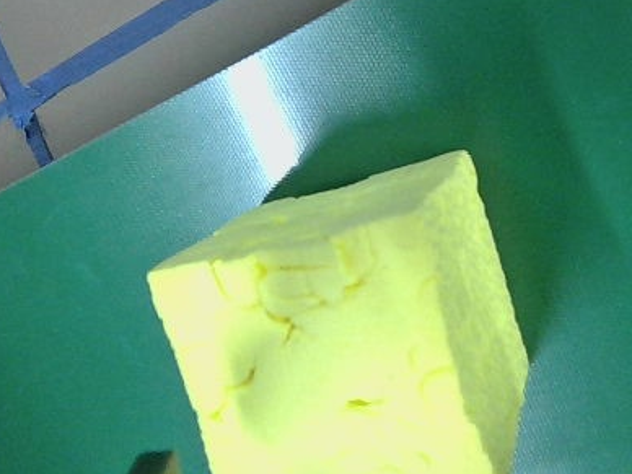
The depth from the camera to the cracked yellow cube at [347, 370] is 147 mm.
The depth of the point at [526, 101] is 180 mm.
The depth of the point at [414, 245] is 138 mm.
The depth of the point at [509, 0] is 175 mm.
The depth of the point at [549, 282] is 189 mm.
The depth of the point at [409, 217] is 136 mm.
